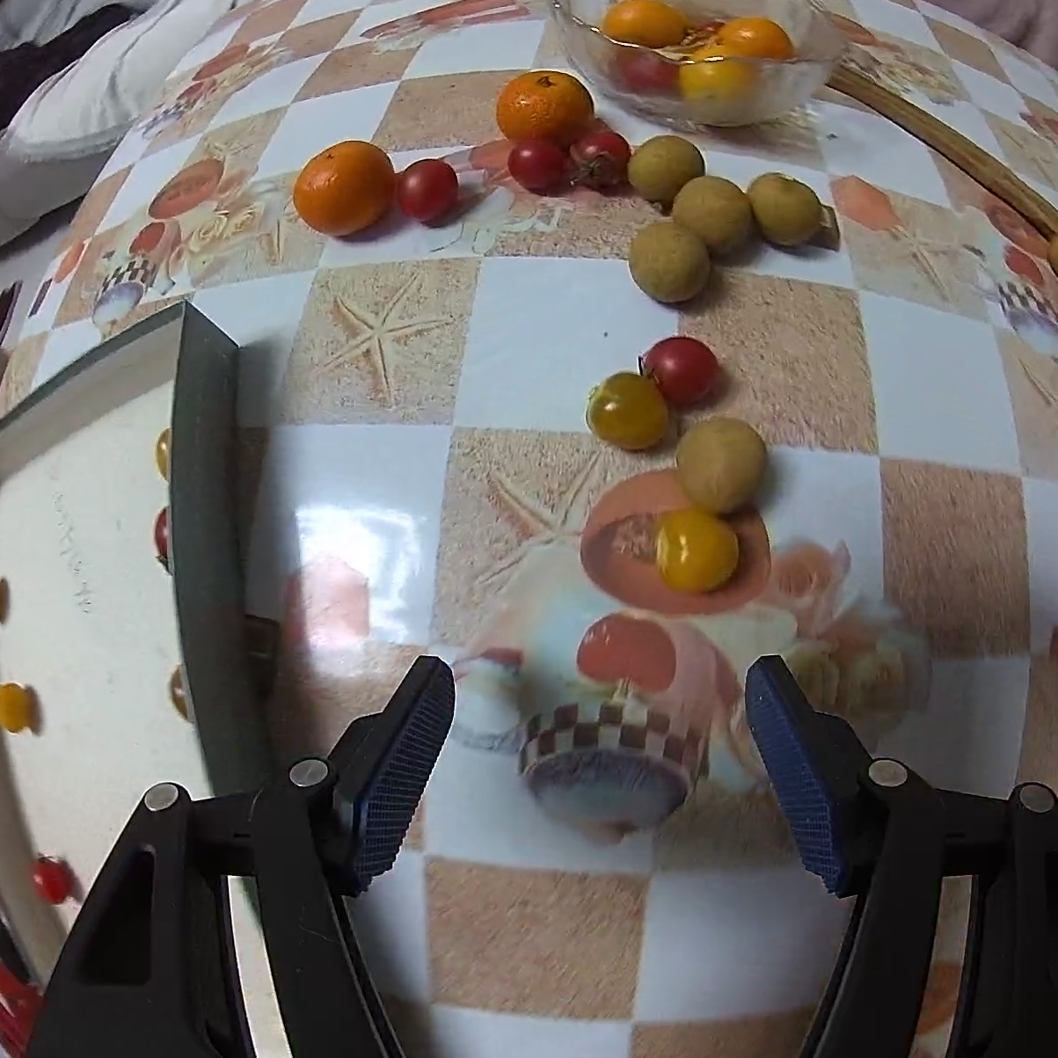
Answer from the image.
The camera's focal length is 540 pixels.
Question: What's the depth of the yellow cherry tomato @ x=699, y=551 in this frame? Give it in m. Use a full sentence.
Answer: The yellow cherry tomato @ x=699, y=551 appears at a camera distance of 0.132 m.

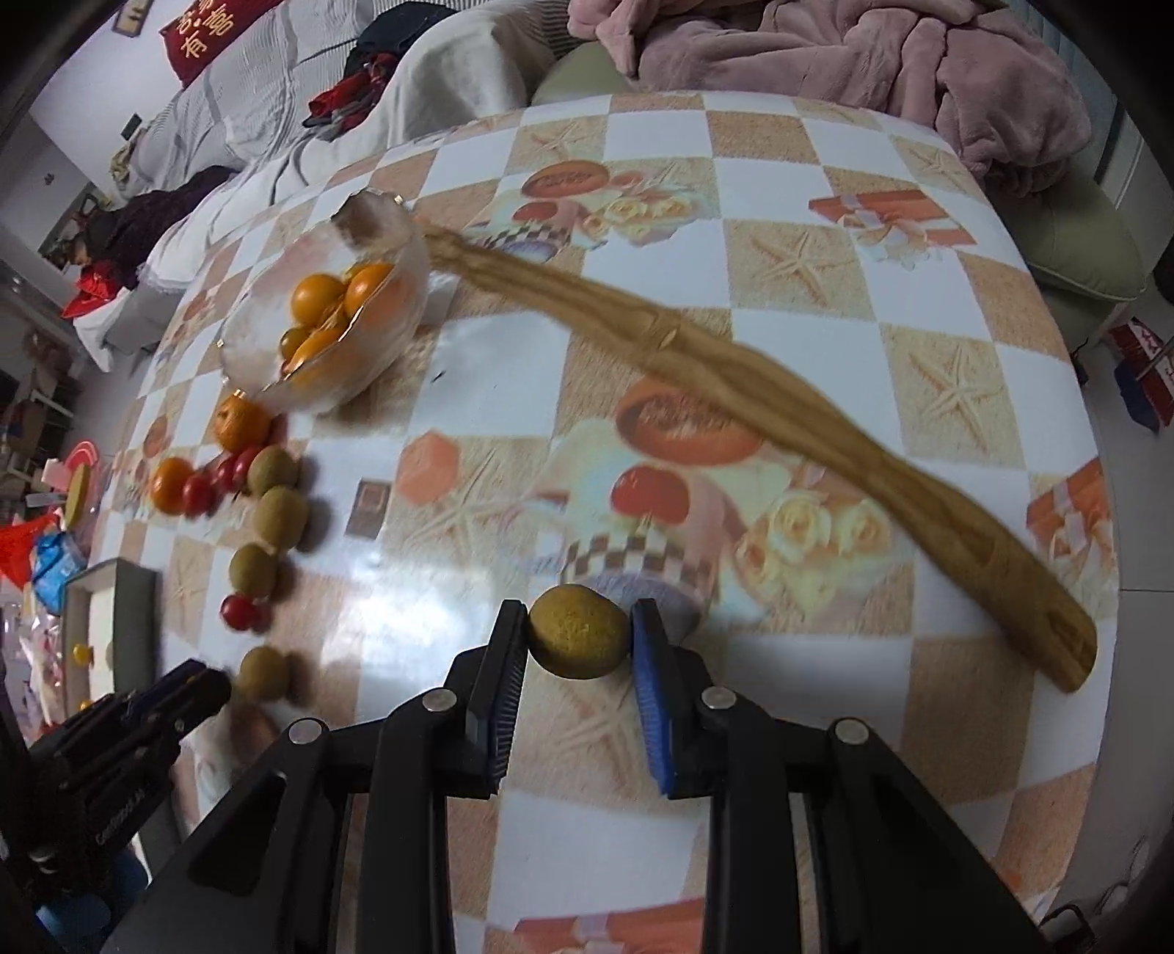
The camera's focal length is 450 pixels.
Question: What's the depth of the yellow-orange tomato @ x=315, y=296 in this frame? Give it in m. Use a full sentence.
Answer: The yellow-orange tomato @ x=315, y=296 appears at a camera distance of 0.193 m.

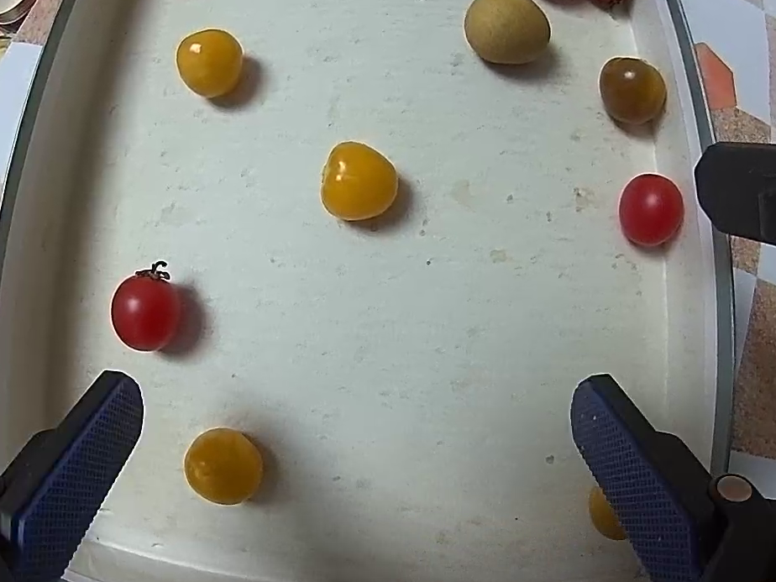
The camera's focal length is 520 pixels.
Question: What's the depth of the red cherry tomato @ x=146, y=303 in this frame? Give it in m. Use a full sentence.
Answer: The red cherry tomato @ x=146, y=303 appears at a camera distance of 0.134 m.

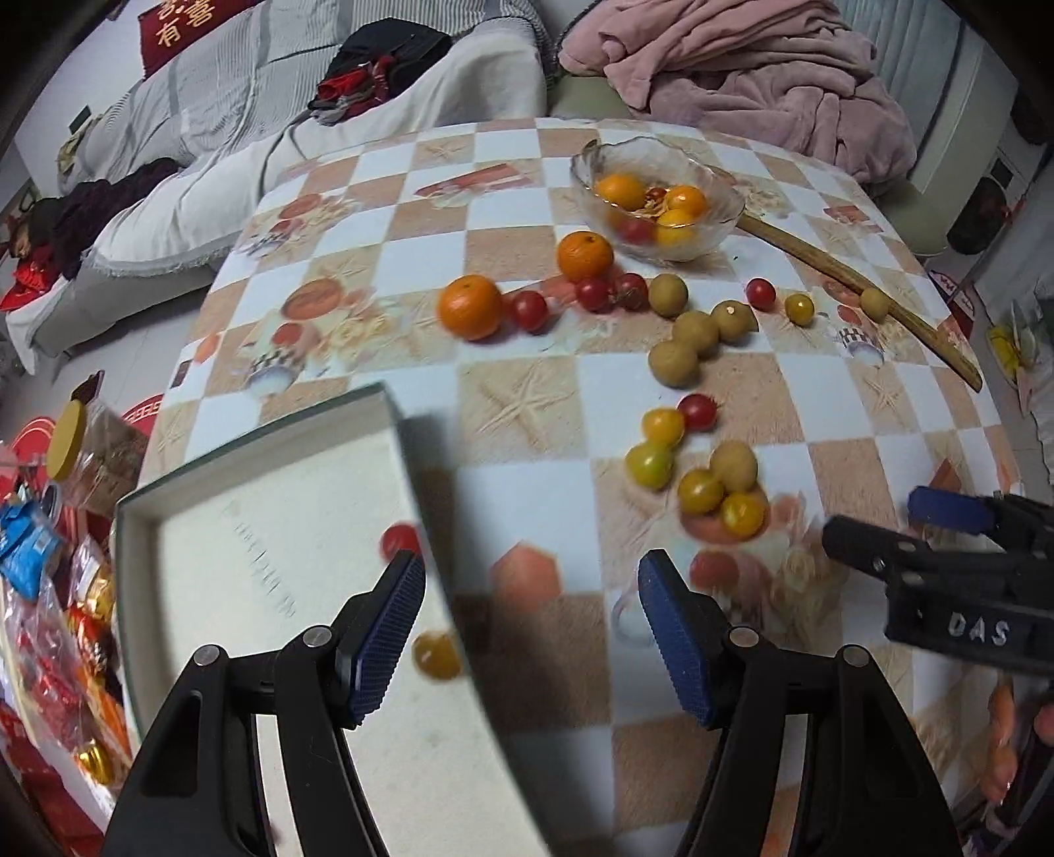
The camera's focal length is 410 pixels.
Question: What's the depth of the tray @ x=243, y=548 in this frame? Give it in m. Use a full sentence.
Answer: The tray @ x=243, y=548 appears at a camera distance of 0.176 m.

